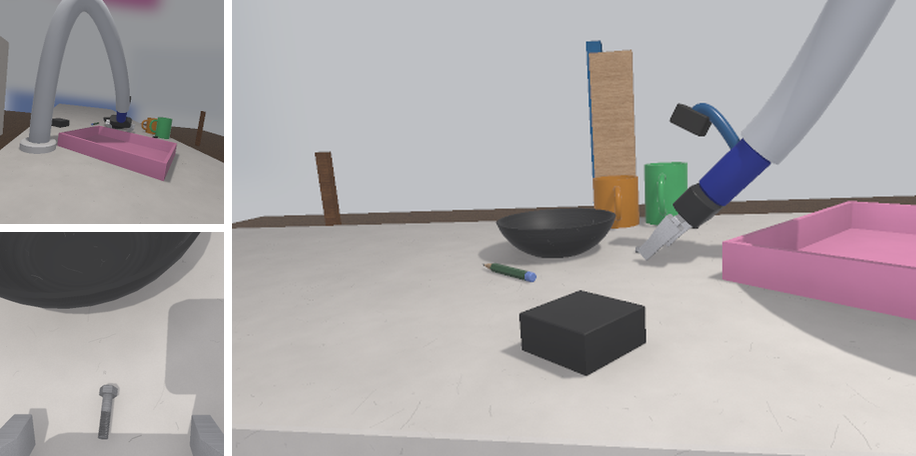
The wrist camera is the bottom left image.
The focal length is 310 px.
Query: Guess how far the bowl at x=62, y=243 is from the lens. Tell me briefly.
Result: Maybe 20.8 cm.
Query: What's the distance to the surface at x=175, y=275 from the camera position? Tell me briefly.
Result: It's about 19.1 cm away.
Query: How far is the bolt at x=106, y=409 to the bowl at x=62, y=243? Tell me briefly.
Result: Best guess: 12.0 cm.
